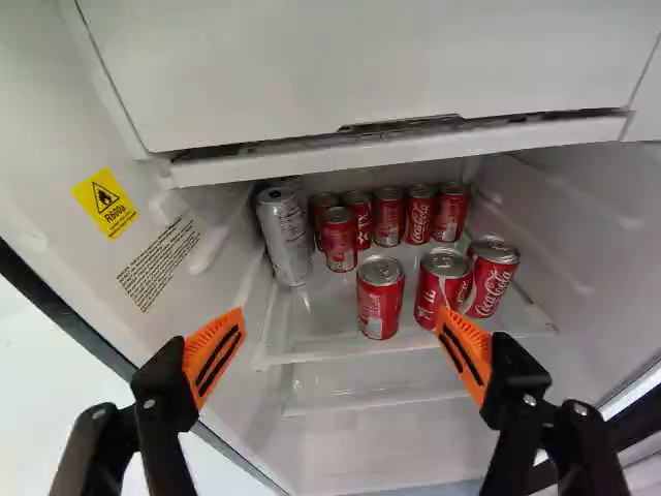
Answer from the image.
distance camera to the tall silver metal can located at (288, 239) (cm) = 36
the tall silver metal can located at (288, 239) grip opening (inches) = 3
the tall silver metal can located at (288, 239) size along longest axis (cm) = 16
